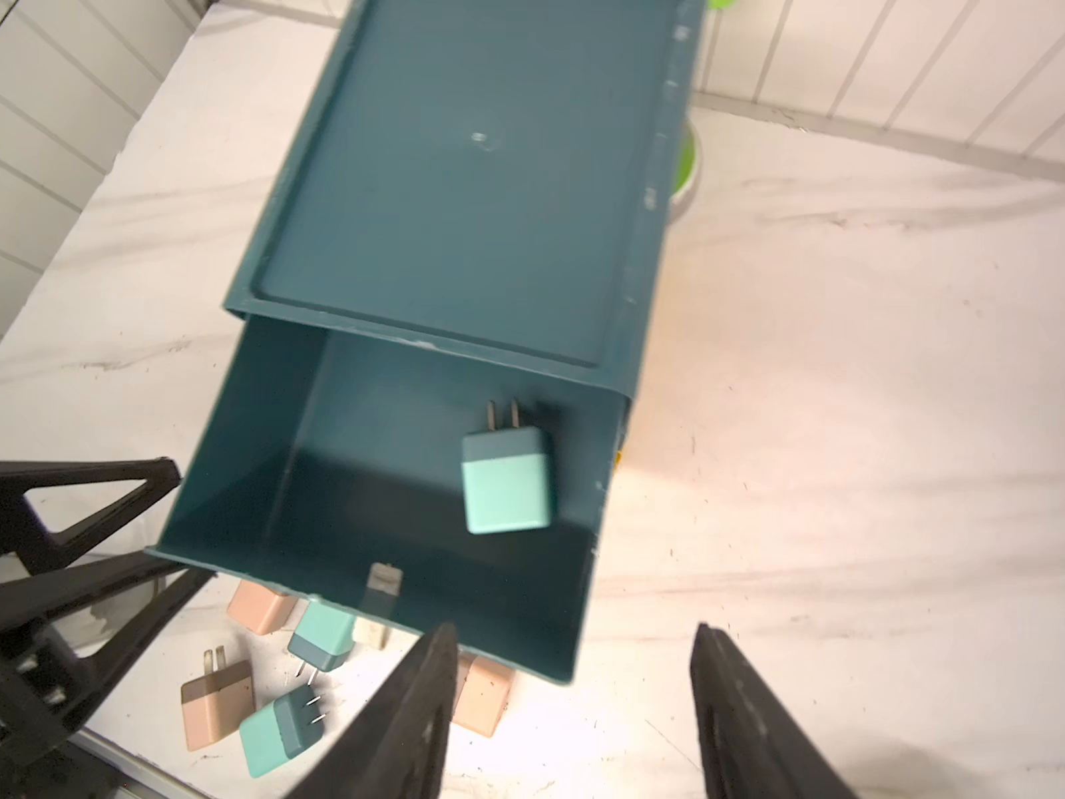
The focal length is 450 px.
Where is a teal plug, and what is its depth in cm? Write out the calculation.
Location: (504, 456)
Edge pixels: (462, 469), (550, 463)
Size in pixels = √((550 - 462)² + (469 - 463)²) = 88 px
Actual size ≈ 4.2 cm
Distance from the camera = focal length × actual size / size in pixels = 450 × 4.2 / 88 = 21.5 cm
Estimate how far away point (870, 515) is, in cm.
36.7
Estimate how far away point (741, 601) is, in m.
0.36
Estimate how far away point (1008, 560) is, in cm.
35.1
